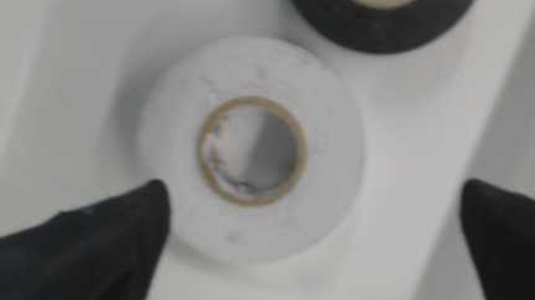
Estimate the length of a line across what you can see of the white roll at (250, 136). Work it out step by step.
Real size ≈ 7.6 cm
Endpoints: (212, 45), (300, 251)
Size in the image = sqrt((300 - 212)^2 + (251 - 45)^2) = 224 px
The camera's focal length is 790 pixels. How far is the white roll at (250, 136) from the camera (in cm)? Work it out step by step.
Distance from the camera = focal length * real size / size in the image = 790 * 7.6 / 224 = 26.8 cm
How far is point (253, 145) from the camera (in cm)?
28.2
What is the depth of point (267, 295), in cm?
28.5
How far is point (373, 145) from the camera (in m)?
0.283
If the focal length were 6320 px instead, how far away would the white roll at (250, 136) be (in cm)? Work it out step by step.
Distance from the camera = focal length * real size / size in the image = 6320 * 7.6 / 224 = 214.4 cm
